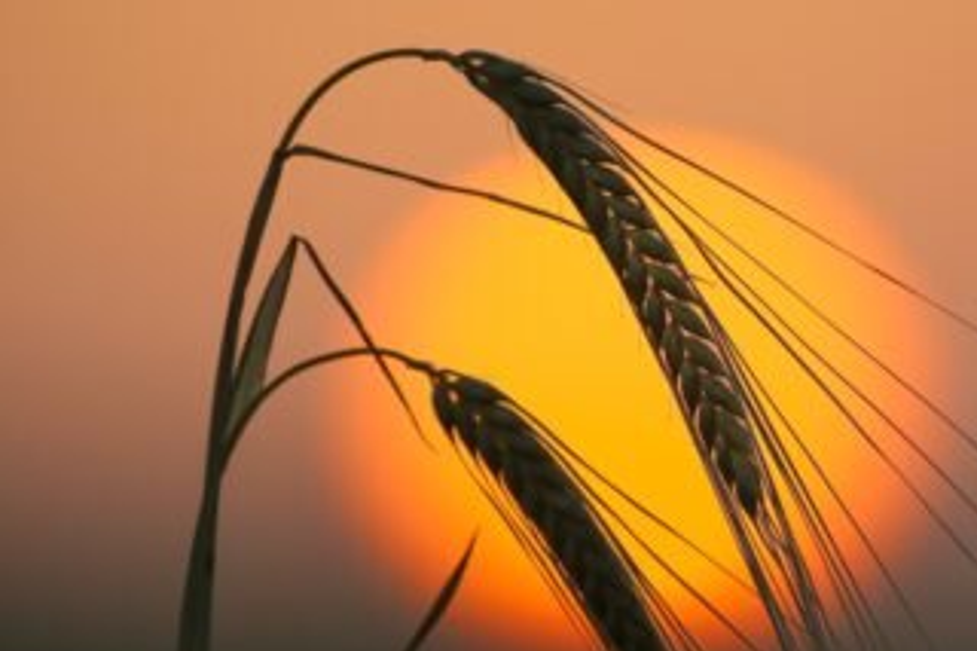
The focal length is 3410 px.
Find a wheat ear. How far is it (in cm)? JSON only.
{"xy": [636, 267], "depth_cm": 55.2}
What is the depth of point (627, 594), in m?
0.552
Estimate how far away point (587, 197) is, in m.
0.555
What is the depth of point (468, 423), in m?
0.569
